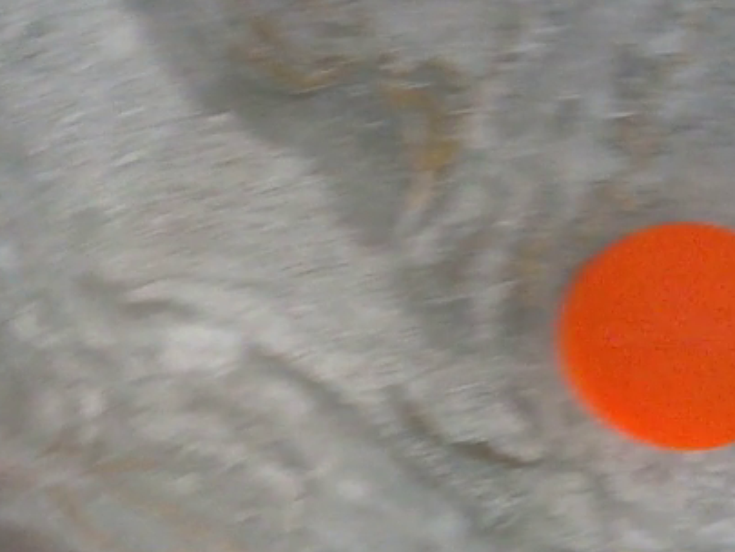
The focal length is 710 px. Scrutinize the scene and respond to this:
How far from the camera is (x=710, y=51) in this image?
182 mm

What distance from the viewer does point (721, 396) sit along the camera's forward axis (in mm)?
157

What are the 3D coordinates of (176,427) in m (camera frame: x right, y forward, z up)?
(-0.054, 0.194, -0.043)

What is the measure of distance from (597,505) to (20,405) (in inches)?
6.44

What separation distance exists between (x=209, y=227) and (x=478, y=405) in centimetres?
8.8

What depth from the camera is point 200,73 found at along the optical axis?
0.660ft

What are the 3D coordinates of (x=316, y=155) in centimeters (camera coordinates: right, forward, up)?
(-1.4, 19.4, 3.2)

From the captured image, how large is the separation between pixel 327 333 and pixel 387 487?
44 millimetres

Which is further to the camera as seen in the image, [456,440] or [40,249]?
[40,249]

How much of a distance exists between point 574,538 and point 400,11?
143 mm

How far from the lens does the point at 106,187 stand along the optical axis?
203 millimetres

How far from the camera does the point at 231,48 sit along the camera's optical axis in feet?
0.658

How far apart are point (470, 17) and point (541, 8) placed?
0.018m

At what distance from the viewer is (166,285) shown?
198mm

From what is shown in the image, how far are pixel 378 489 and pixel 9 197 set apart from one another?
138 millimetres

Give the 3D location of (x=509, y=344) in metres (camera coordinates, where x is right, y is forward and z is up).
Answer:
(0.036, 0.183, -0.018)

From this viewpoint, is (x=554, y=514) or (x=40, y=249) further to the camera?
(x=40, y=249)

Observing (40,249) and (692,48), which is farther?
(40,249)

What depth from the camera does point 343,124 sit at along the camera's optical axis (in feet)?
0.636

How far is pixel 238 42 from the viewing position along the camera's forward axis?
200mm

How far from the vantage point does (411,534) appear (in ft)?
0.598
